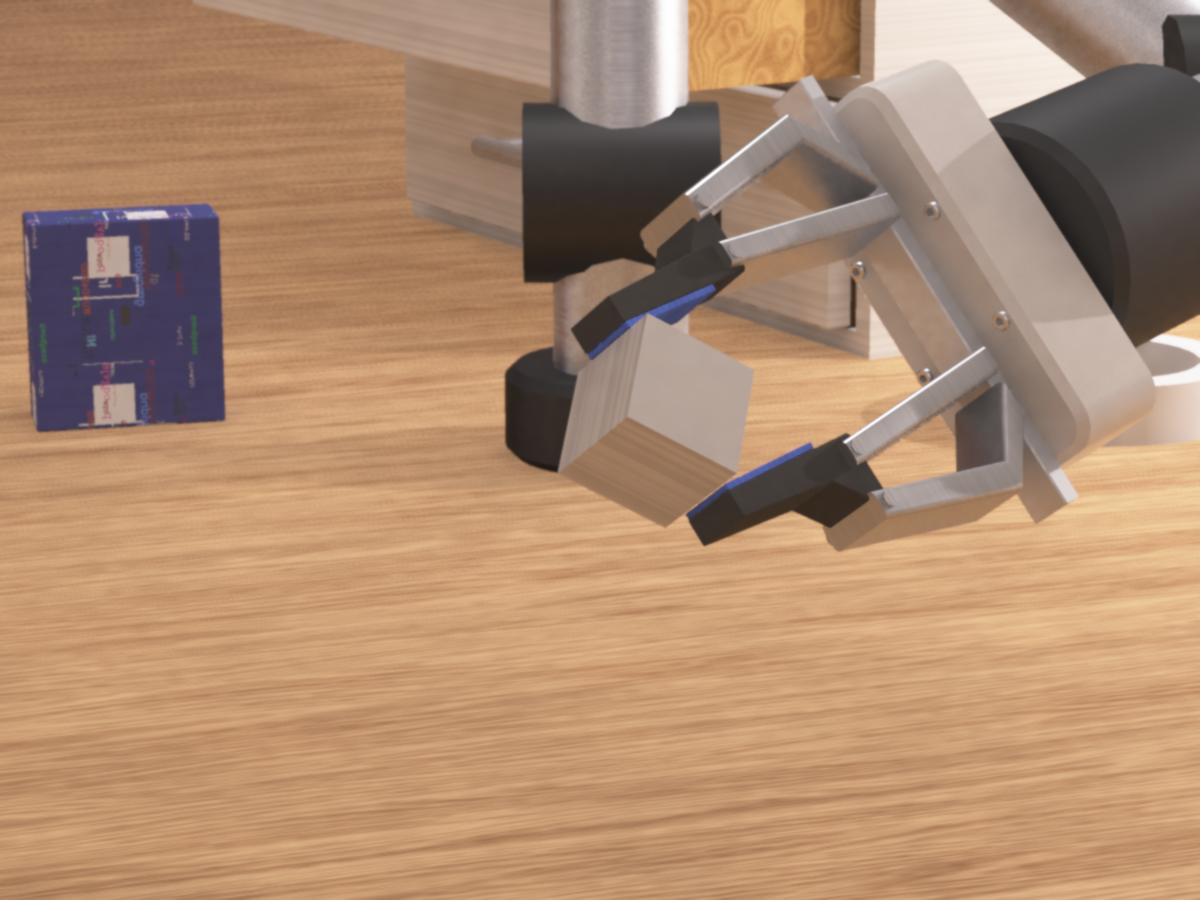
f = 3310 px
which one is more distant the surface at (607, 302) or the box at (124, 316)
the box at (124, 316)
the block at (657, 421) or the surface at (794, 37) nearer to camera
the block at (657, 421)
Estimate the distance that separates the box at (124, 316) and the block at (657, 421). [feet]
approximately 1.9ft
I'd like the distance from the camera to the surface at (1095, 734). [feet]
approximately 3.2ft
depth from camera for the surface at (881, 133)
[feet]
approximately 2.9ft
Depth estimate for the surface at (797, 212), please. [feet]
approximately 4.8ft
how far away is the surface at (851, 57) from the camera in this shot
[feet]
approximately 4.7ft
